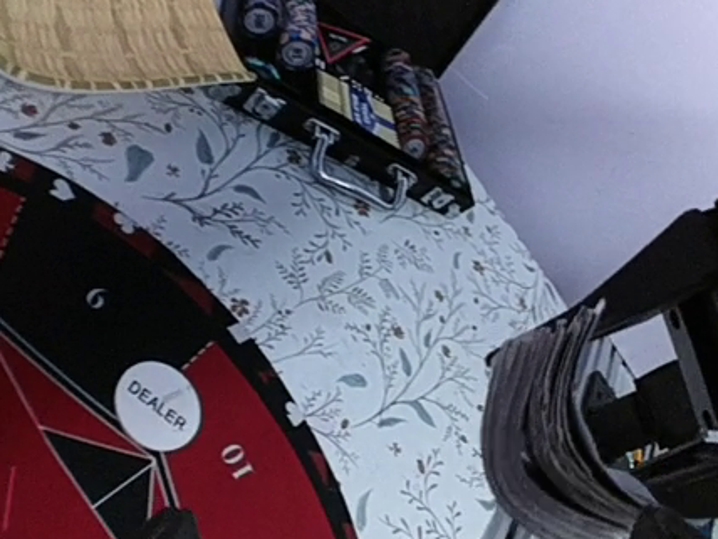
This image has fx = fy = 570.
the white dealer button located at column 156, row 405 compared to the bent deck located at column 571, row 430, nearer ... bent deck
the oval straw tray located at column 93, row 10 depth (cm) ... 35.7
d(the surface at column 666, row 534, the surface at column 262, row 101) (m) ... 0.409
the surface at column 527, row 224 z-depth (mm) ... 761
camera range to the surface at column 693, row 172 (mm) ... 630
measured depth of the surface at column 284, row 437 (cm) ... 32.0
